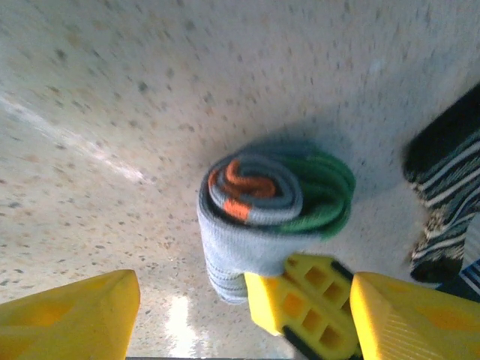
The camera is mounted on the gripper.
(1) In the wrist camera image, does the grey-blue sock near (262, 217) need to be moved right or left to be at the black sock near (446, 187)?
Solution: right
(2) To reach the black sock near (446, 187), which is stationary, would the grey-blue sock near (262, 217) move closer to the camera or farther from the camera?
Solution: farther
